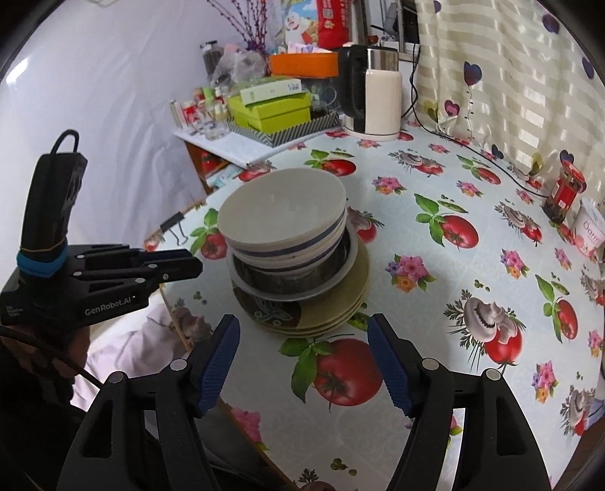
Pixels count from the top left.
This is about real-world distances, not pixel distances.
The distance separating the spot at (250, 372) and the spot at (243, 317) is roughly 6.5 centimeters.
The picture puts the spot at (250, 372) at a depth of 20.6 centimeters.
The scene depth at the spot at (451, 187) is 34.9 centimeters.
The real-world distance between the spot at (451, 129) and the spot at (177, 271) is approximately 72.0 centimeters.
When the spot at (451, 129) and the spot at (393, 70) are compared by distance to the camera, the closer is the spot at (393, 70).
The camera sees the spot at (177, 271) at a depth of 16.9 centimeters.
